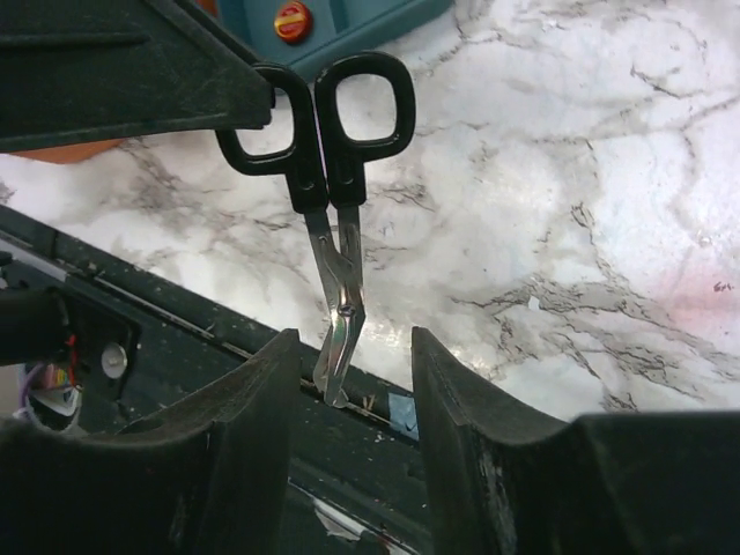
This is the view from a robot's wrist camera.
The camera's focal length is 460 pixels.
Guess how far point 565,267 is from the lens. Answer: about 23.4 centimetres
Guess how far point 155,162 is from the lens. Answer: about 36.3 centimetres
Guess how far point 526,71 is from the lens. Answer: about 24.2 centimetres
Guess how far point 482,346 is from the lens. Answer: about 25.2 centimetres
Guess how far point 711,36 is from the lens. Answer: about 20.8 centimetres
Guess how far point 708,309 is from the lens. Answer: about 20.8 centimetres
